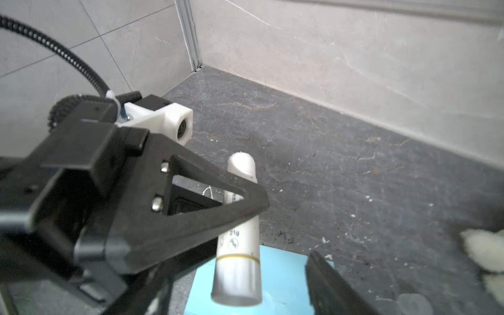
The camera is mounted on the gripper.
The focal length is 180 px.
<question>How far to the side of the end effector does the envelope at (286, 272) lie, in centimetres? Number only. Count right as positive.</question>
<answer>7.6</answer>
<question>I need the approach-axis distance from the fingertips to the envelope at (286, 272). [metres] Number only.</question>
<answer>0.115</answer>
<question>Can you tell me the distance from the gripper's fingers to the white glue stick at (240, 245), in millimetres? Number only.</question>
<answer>8</answer>
